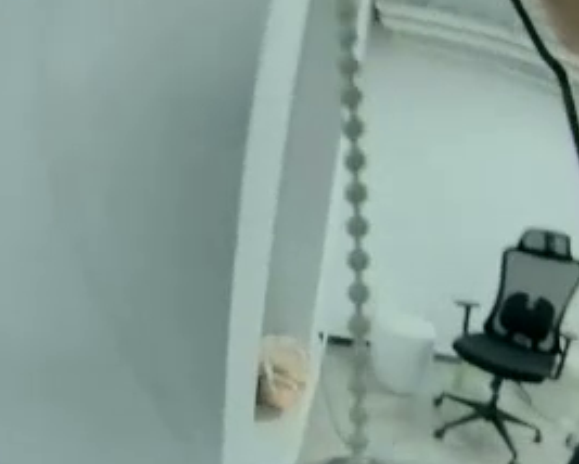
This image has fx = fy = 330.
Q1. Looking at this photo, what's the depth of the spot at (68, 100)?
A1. The spot at (68, 100) sits about 0.8 ft away.

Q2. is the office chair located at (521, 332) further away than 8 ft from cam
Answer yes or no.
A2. No

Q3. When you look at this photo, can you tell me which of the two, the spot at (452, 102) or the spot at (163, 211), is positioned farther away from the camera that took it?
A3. The spot at (452, 102).

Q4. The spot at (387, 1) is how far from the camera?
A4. I'd estimate 6.8 ft.

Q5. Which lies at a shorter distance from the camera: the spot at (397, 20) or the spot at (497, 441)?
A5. The spot at (497, 441) sits closer.

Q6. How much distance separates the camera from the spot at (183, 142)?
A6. The depth is 0.7 ft.

